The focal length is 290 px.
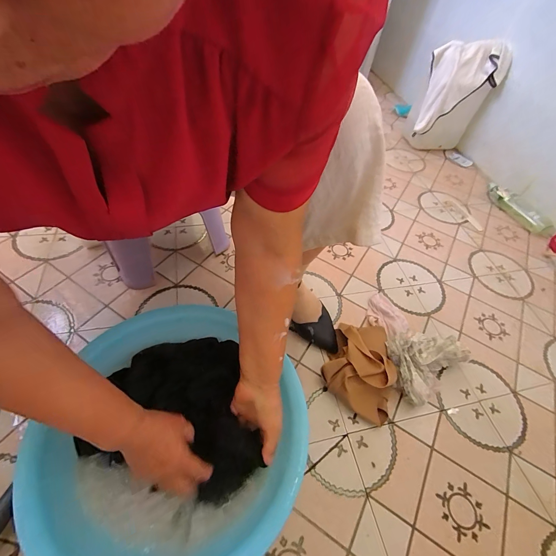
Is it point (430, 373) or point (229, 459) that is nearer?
point (229, 459)

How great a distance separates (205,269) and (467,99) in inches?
46.82

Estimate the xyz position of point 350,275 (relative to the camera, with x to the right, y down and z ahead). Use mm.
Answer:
(193, -8, 777)

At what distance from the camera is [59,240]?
74.2cm

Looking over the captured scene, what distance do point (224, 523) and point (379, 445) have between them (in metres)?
0.289

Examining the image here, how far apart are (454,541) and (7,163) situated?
0.707 meters

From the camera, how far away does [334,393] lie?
1.908 feet

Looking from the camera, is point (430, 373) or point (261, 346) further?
point (430, 373)

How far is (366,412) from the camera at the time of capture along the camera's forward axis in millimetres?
551

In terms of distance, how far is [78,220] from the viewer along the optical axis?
0.238m

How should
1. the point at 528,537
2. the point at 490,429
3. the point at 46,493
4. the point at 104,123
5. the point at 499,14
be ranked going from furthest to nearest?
the point at 499,14 → the point at 490,429 → the point at 528,537 → the point at 46,493 → the point at 104,123

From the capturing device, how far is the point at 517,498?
19.62 inches

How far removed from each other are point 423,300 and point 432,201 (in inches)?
18.10

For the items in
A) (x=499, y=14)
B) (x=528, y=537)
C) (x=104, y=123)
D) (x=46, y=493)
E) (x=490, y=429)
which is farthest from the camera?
(x=499, y=14)

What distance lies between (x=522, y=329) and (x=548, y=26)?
0.993 meters

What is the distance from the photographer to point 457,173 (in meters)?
1.109

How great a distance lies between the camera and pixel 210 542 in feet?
1.261

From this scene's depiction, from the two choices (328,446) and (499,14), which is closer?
(328,446)

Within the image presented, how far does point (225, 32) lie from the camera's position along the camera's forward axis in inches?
6.54

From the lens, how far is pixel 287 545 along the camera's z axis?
439mm

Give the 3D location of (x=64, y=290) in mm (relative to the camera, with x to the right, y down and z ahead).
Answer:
(-476, 28, 649)

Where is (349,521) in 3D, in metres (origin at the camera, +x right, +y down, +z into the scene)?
(0.113, 0.385, 0.460)

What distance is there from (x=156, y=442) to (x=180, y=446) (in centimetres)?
3.3
